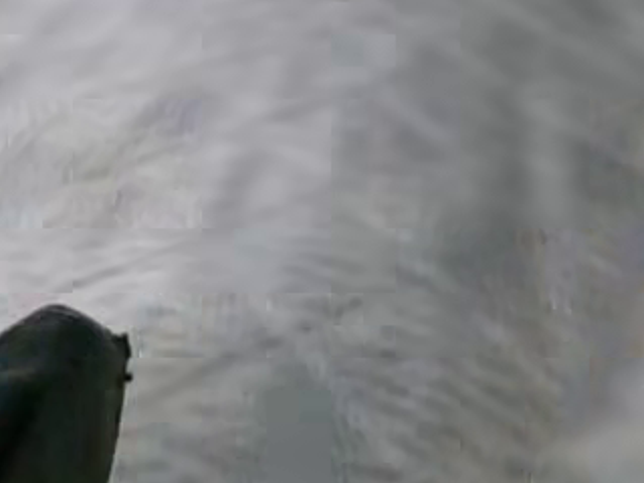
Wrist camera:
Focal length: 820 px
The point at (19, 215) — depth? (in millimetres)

Roughly 534 mm from the viewpoint.

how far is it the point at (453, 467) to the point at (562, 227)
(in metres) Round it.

Looks like 0.20 m.

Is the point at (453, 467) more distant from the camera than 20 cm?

yes

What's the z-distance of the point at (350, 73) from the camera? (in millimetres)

Approximately 671 mm.

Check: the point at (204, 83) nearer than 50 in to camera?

yes

